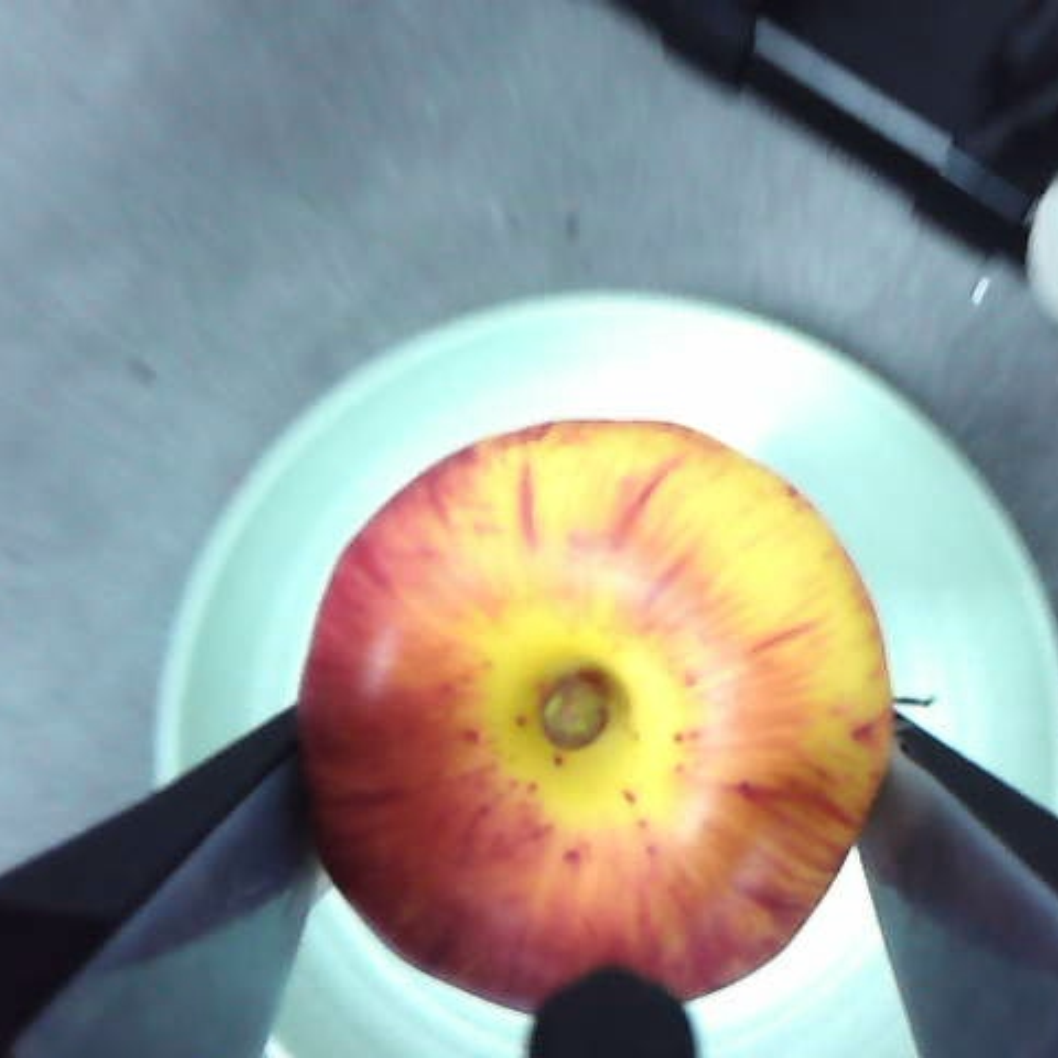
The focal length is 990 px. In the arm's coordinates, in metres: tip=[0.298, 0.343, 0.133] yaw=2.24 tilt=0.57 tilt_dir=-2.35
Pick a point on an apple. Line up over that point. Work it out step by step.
Apple: pixel (596, 699)
Where the gripper would land: (596, 717)
Error right in the picture ≈ 0.001 m
Error up in the picture ≈ 0.002 m
Picture right, in the arm's axes = (cos(yaw), sin(yaw)) = (cos(2.24), sin(2.24)) = (-0.620, 0.784)
Picture up, in the arm's axes = (-sin(yaw), cos(yaw)) = (-0.784, -0.620)
Move = error right × picture right + error up × picture up = 0.001 × (-0.620, 0.784) + 0.002 × (-0.784, -0.620) = (-0.002, 0.000) m
Goal = tip + move = (0.298, 0.343) + (-0.002, 0.000) = (0.296, 0.343) m
Length of the move = √((-0.002)² + 0.000²) = 0.002 m
Lined up to begin with (within 0.02 m)? 0.002 < 0.02, so yes
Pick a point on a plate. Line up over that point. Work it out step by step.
Plate: pixel (935, 545)
Where the gripper would land: (596, 717)
Error right in the picture ≈ 0.071 m
Error up in the picture ≈ 0.040 m
Picture right, in the arm's axes = (cos(yaw), sin(yaw)) = (cos(2.24), sin(2.24)) = (-0.620, 0.784)
Picture up, in the arm's axes = (-sin(yaw), cos(yaw)) = (-0.784, -0.620)
Move = error right × picture right + error up × picture up = 0.071 × (-0.620, 0.784) + 0.040 × (-0.784, -0.620) = (-0.075, 0.031) m
Goal = tip + move = (0.298, 0.343) + (-0.075, 0.031) = (0.223, 0.374) m
Length of the move = √((-0.075)² + 0.031²) = 0.081 m
Lined up to begin with (within 0.02 m)? 0.081 ≥ 0.02, so no
